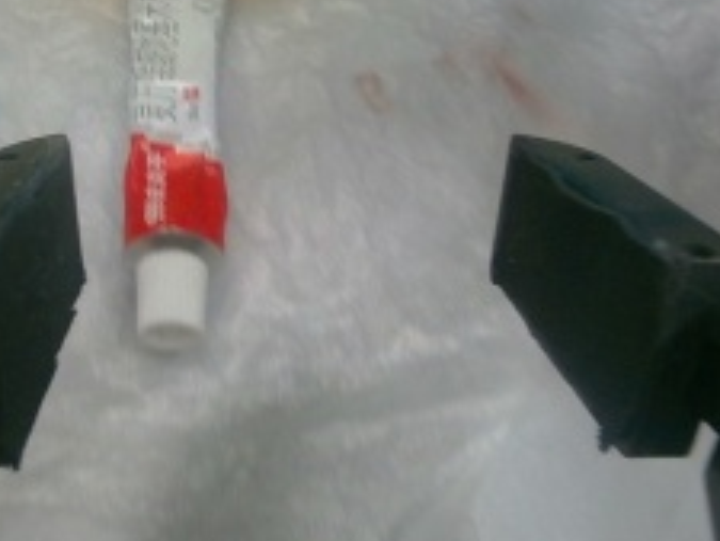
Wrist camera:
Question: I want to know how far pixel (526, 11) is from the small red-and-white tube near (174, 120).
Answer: 13.0cm

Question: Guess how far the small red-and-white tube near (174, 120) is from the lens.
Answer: 15.6cm

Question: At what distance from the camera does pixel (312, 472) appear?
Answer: 14.3cm

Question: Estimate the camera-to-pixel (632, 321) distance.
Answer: 8.7cm

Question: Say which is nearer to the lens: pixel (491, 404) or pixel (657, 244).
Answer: pixel (657, 244)

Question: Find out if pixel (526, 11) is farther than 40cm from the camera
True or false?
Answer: false

